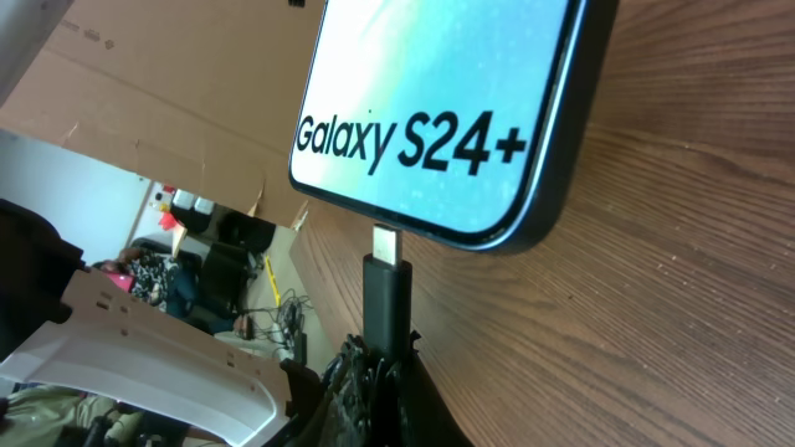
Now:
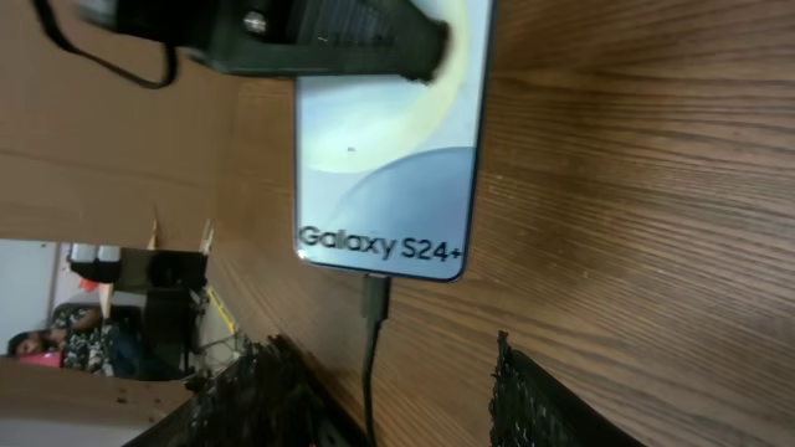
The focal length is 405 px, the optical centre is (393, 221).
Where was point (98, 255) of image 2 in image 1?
[195, 204]
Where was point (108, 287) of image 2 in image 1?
[182, 231]
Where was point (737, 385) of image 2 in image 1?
out of view
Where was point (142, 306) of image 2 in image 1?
[204, 255]
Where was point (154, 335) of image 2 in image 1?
[208, 286]
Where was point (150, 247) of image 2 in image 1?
[250, 213]
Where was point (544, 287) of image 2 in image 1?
[705, 390]
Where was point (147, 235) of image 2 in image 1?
[251, 202]
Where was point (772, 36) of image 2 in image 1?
out of view
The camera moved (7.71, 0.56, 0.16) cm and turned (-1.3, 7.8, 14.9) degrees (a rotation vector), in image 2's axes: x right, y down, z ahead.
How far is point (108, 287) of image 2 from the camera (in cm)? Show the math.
Match in image 1: (182, 231)
Lens distortion: small
Corrected for the turn = (182, 231) rotated by (1.3, -7.8, -14.9) degrees = (117, 288)
Shift in x = 117 − 108 = 9 px, too small to triangulate
Depth ≈ 319.3 cm
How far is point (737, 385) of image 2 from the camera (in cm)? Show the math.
Match in image 1: out of view, so can't triangulate
Depth ≈ 19.8 cm
